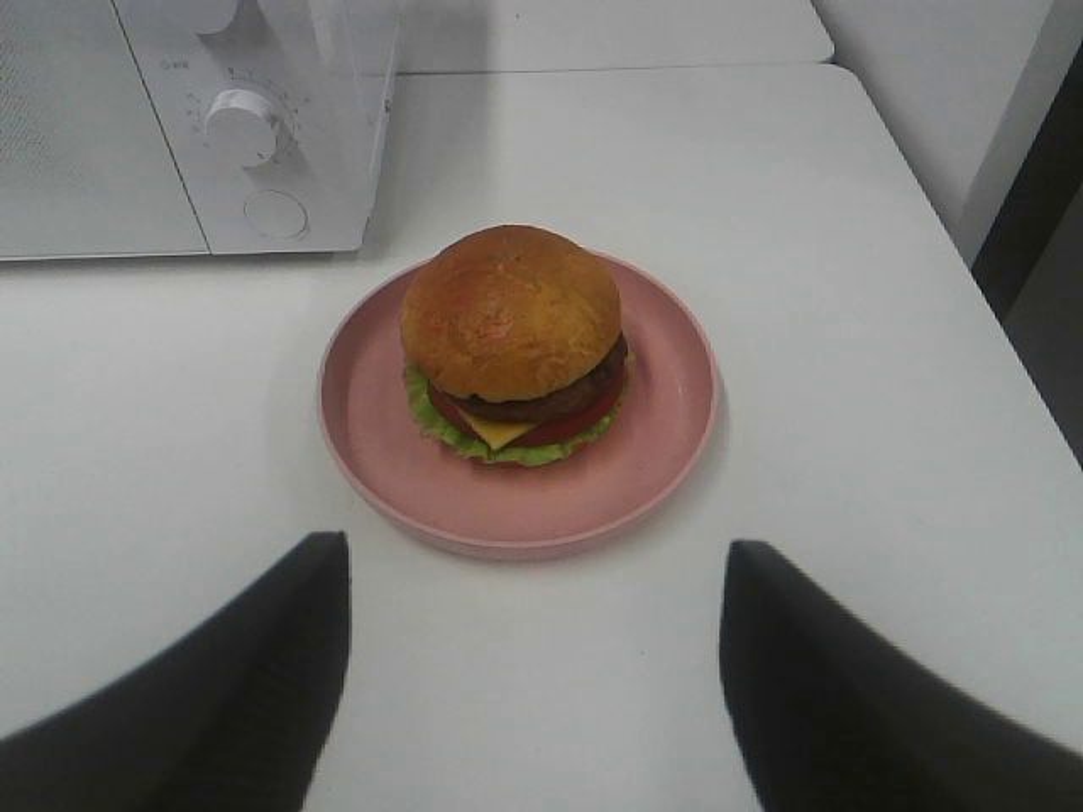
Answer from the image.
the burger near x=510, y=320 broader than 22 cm nope
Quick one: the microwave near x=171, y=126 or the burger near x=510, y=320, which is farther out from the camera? the microwave
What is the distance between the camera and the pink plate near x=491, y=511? about 40.4 cm
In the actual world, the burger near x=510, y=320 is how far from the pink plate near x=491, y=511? about 9.7 cm
